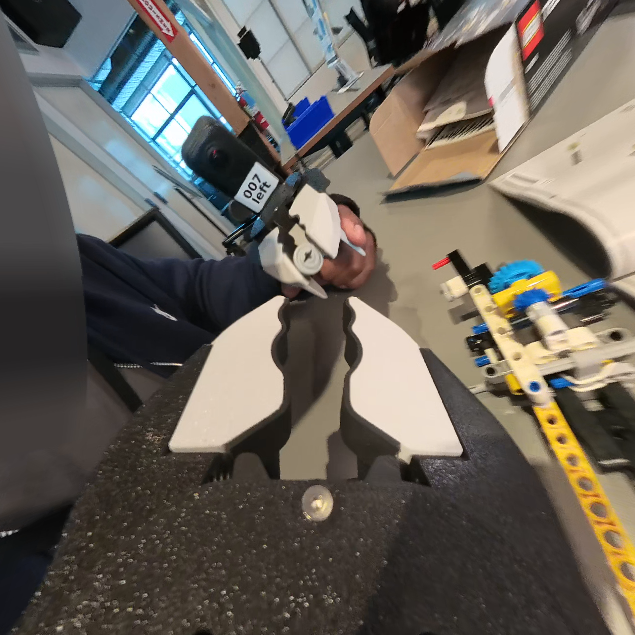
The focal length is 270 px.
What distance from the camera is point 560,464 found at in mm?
124

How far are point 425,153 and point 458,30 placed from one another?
0.388 ft

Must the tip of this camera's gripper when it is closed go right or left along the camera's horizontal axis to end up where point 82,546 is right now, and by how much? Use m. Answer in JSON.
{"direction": "left", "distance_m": 0.041}

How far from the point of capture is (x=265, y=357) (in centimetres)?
8.9

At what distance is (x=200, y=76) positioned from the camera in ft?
7.179

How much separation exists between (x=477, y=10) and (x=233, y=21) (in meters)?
7.083

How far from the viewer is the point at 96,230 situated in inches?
84.45

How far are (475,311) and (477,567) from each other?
0.183 m

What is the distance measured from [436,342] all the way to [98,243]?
1.382 feet

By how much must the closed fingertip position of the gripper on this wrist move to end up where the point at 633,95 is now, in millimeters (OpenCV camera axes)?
(260, -174, 75)

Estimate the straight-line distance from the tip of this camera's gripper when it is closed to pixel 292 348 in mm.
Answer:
173

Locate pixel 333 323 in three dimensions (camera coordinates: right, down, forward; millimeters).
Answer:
(17, 7, 287)

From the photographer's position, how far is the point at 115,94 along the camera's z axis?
3565 millimetres

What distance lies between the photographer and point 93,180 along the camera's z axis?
95.36 inches

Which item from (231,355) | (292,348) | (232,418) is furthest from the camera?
(292,348)

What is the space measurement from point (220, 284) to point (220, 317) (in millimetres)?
47

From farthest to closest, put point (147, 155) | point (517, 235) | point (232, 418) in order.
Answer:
point (147, 155)
point (517, 235)
point (232, 418)

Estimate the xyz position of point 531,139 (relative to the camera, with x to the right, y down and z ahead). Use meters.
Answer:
(0.212, -0.176, 0.263)

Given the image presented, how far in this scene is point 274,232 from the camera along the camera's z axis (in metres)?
0.216

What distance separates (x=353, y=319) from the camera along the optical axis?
0.361ft

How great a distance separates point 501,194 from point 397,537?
0.968 ft

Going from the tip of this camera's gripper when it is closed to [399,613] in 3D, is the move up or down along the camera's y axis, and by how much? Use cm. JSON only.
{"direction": "down", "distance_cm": 5.1}

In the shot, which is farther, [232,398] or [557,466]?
[557,466]

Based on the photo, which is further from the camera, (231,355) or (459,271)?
(459,271)

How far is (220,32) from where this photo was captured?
14.692ft

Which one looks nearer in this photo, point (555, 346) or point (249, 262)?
point (555, 346)

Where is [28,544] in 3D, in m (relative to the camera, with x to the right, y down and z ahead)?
(-0.182, 0.143, 0.167)
